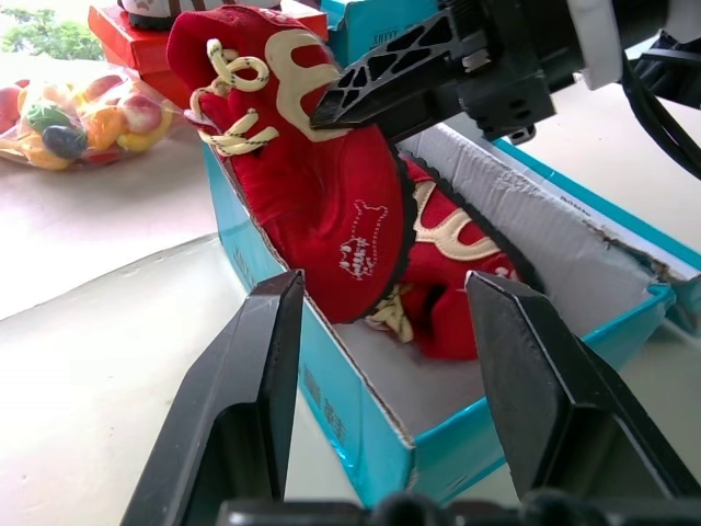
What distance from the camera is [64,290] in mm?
245

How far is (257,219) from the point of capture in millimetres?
176

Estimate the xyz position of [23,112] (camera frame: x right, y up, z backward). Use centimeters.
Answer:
(-23.1, 11.0, -29.9)

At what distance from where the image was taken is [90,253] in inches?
10.54

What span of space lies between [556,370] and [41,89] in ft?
1.273

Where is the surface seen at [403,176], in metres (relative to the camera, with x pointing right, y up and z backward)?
(0.021, 0.035, -0.168)

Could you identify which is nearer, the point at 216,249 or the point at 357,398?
the point at 357,398

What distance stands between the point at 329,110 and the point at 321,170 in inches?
0.95

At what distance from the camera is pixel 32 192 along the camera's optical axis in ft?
1.013

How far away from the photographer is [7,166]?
329mm

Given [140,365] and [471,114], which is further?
[140,365]

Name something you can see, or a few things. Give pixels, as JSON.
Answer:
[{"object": "box wall", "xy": [329, 382]}]

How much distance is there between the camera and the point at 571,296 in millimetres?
205

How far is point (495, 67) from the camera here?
0.136m

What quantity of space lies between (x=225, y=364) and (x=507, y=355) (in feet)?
0.162

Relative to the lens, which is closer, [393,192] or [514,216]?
[393,192]

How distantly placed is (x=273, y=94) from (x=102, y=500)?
17.9cm

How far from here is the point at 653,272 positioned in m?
0.170
